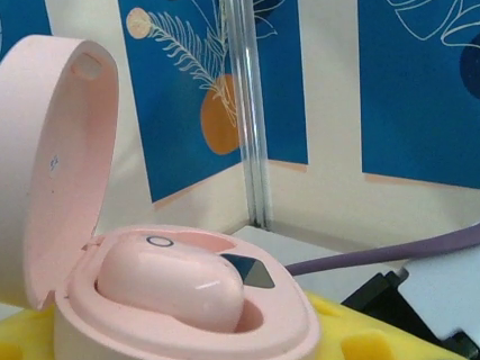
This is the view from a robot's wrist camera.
How long is the seated bud in reality? No need to be exact. Reply in plain English.
Answer:
Measured end to end, the seated bud is approximately 2 cm.
camera to the seated bud distance pls
No need to be exact. Reply in plain English.
Answer:
Relative to the camera, the seated bud sits at a depth of 6 cm.
Depth estimate for the pink case, please. No need to be exact. Reply in plain English.
Answer:
The pink case is at a depth of 5 cm.
